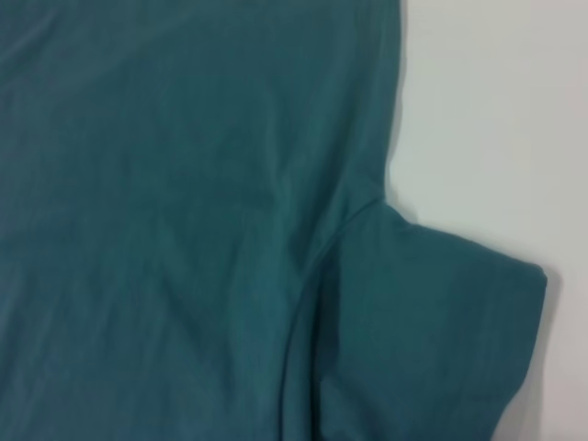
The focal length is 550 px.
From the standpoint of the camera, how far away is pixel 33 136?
34.0 cm

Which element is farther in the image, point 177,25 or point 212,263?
point 177,25

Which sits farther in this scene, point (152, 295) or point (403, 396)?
point (152, 295)

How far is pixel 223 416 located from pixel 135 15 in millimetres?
271

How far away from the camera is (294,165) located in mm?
282

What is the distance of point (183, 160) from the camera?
0.302 m

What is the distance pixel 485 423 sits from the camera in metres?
0.205

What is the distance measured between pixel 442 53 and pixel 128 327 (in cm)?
21.1

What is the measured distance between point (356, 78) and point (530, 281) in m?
0.142

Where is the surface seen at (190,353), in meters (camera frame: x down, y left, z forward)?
(0.058, 0.048, 0.248)

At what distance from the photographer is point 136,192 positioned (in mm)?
299

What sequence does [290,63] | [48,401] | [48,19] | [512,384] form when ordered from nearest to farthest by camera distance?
[512,384] → [48,401] → [290,63] → [48,19]

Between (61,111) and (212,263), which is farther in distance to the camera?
(61,111)

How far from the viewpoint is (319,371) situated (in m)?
0.227

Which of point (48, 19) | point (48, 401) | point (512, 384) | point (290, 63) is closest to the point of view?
point (512, 384)

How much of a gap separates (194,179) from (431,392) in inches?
6.26

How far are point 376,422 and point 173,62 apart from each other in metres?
0.241

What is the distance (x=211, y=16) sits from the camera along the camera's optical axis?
354 millimetres

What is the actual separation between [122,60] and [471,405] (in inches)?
11.22

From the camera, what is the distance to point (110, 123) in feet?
1.082

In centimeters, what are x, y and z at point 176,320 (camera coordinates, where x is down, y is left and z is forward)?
(4.5, 5.7, 25.7)

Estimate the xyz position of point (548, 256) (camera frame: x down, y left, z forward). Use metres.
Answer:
(0.014, -0.103, 0.232)

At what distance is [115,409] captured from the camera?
24.4cm
